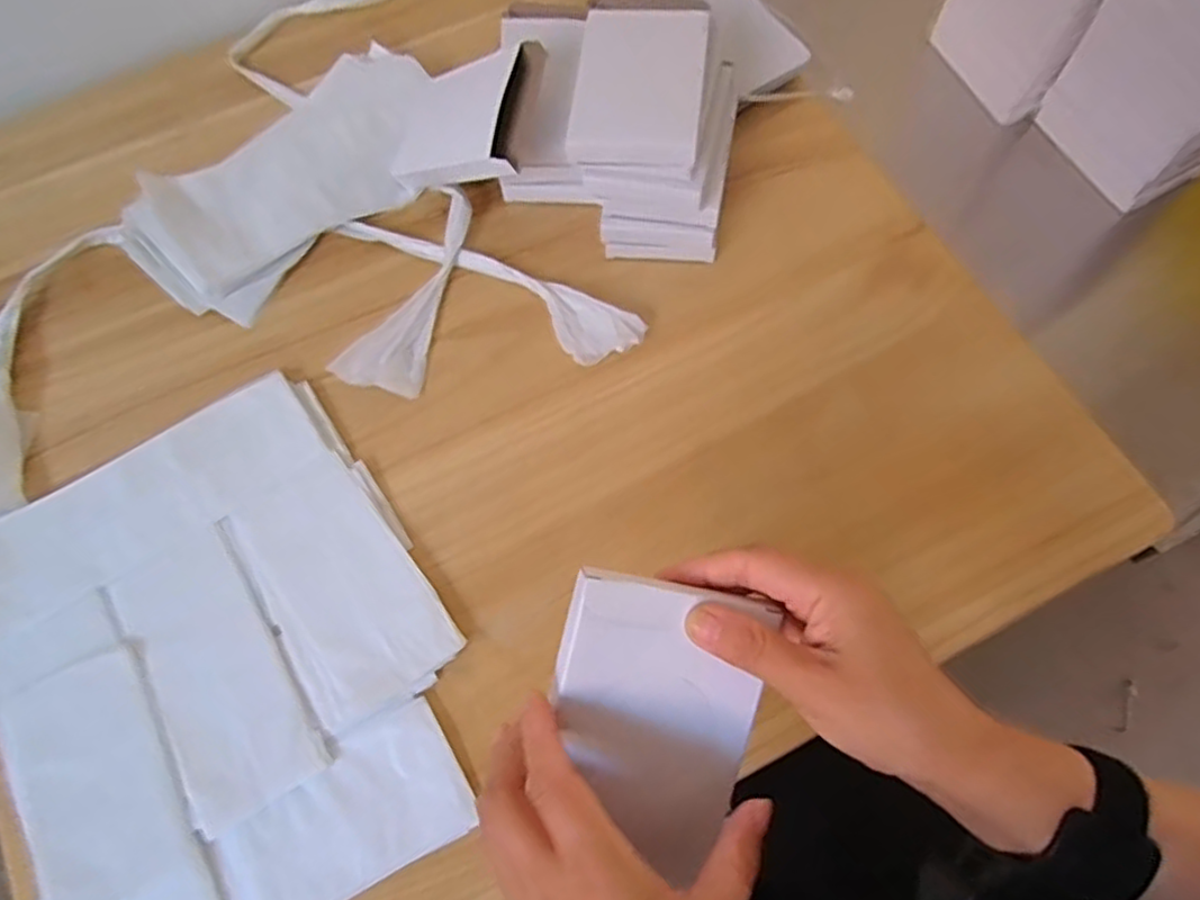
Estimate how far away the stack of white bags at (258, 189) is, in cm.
57.8
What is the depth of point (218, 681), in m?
0.469
